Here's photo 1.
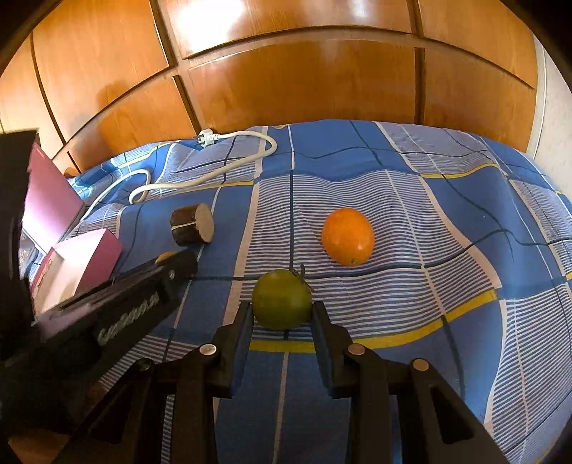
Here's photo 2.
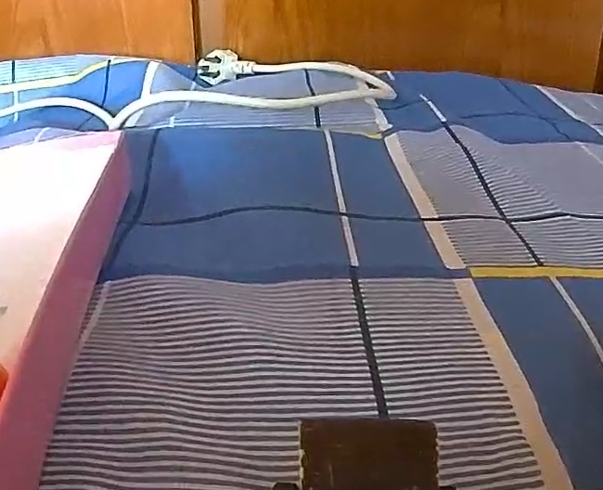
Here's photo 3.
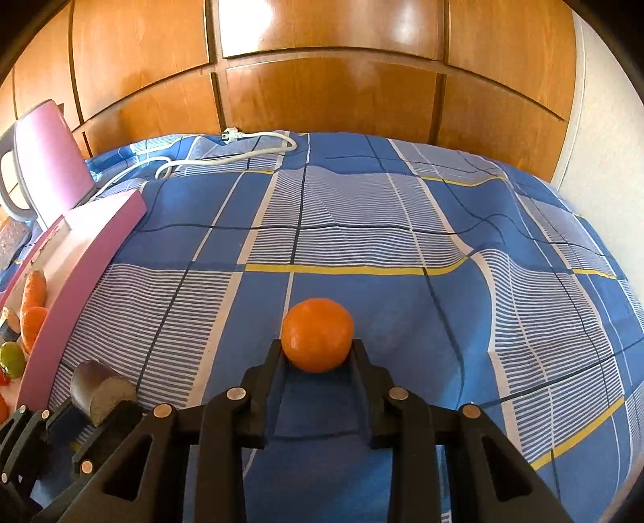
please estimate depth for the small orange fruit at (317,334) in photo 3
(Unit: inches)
approximately 4.0 inches
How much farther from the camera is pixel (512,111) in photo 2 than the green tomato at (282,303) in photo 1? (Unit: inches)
11.3 inches
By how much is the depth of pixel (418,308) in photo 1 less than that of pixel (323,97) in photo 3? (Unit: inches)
8.7 inches
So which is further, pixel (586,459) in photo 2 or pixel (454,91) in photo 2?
pixel (454,91) in photo 2
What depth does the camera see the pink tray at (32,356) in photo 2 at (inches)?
approximately 5.0 inches
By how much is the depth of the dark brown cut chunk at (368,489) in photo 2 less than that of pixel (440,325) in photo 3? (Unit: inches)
1.1 inches
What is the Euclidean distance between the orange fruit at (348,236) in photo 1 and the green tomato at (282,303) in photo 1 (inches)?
approximately 2.3 inches
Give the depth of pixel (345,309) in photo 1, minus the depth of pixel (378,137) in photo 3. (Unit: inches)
-8.7 inches
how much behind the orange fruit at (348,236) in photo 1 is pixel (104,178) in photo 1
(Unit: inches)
approximately 9.0 inches
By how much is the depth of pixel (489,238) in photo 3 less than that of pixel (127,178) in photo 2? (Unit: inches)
4.3 inches
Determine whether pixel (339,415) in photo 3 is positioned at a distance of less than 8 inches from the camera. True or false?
true
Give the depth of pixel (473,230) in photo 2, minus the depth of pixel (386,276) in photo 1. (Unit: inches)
4.6 inches
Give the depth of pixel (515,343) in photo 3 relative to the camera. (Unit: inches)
approximately 4.5 inches
